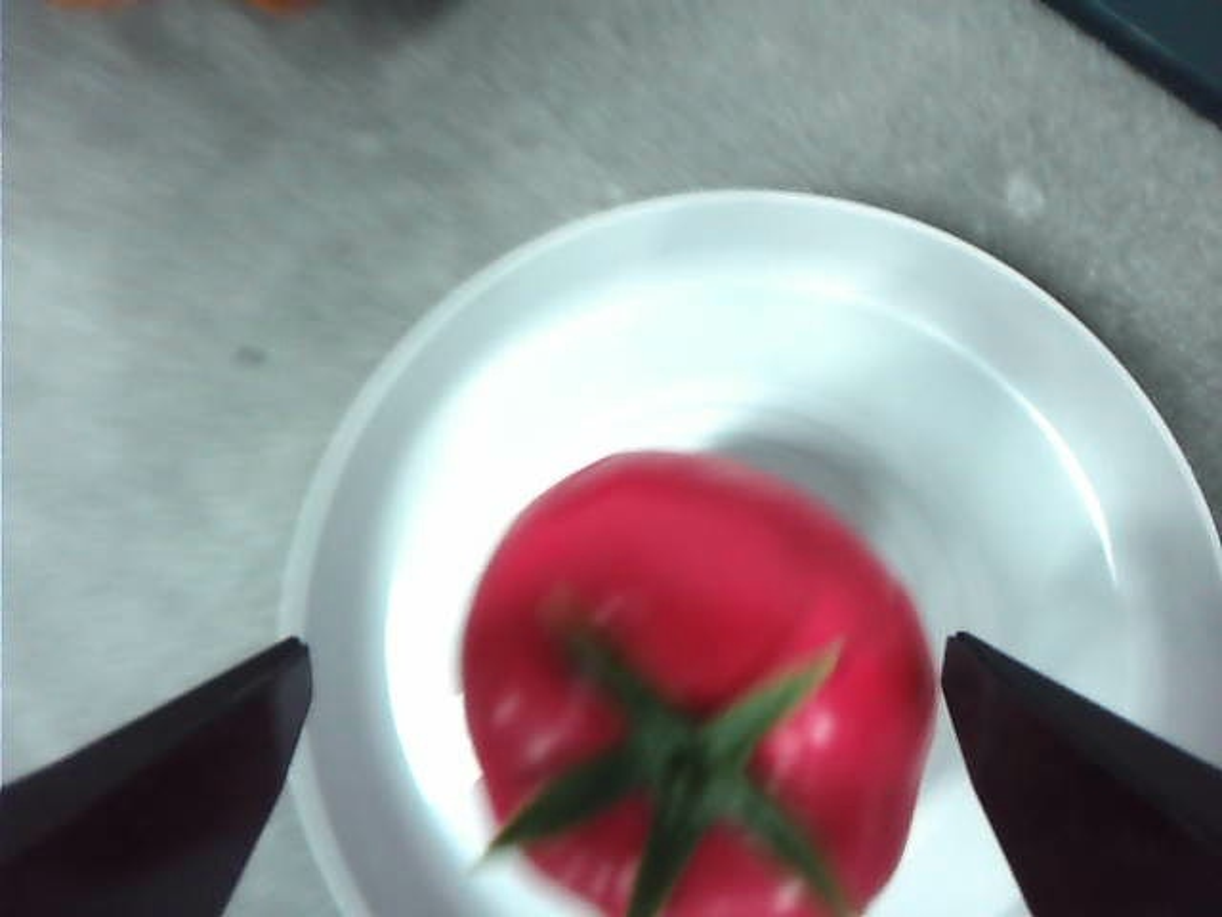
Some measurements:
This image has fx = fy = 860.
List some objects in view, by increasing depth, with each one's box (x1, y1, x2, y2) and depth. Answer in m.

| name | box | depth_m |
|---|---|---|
| red tomato | [462, 453, 936, 917] | 0.120 |
| white plate | [284, 191, 1222, 917] | 0.169 |

